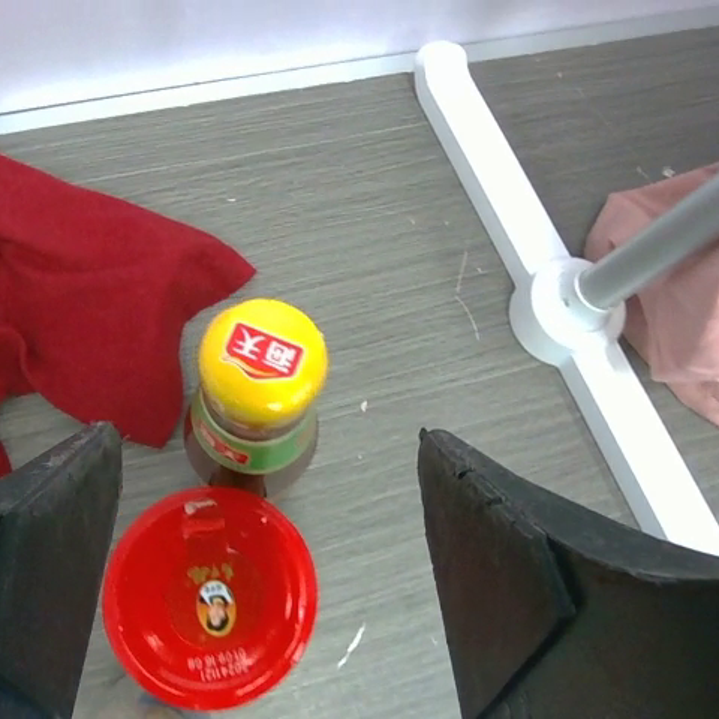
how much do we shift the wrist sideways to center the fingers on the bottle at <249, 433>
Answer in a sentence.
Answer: The left/right displacement of the bottle at <249, 433> relative to the tool tip is 5 millimetres left.
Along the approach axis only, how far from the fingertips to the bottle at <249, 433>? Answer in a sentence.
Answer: Along where the gripper points, the separation between its tips and the bottle at <249, 433> is 17 millimetres.
